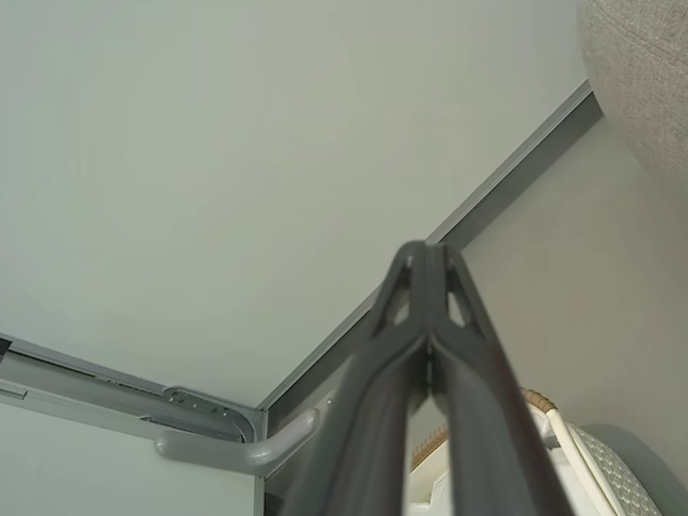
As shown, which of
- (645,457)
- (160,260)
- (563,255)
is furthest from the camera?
(160,260)

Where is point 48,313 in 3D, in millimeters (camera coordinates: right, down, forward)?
(-412, 77, 792)

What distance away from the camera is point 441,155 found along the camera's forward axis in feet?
2.226

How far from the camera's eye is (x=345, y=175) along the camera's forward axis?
0.687m

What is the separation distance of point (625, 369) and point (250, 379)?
0.611 meters

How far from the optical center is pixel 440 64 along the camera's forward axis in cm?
59.9

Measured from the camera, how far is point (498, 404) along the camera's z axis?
6.8cm

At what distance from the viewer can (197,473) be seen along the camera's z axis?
80.9 centimetres

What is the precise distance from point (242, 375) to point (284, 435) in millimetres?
146

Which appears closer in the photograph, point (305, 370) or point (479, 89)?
point (479, 89)

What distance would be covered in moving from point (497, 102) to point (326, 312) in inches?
16.32

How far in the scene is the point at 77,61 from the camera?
571mm

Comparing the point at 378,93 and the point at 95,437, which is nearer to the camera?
the point at 378,93

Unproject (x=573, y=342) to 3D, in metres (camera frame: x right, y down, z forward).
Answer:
(0.261, 0.098, 0.577)

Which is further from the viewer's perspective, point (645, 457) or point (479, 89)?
point (479, 89)

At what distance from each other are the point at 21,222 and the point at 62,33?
0.839 ft

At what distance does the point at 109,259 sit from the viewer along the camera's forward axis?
29.18 inches

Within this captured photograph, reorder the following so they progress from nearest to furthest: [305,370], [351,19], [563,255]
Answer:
1. [351,19]
2. [563,255]
3. [305,370]

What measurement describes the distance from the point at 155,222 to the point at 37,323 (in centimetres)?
25.3

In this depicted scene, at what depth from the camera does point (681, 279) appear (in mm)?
498

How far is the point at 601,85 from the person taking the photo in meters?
0.315

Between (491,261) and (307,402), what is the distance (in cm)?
44.8

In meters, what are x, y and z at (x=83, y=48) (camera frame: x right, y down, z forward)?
(-0.271, -0.220, 0.563)
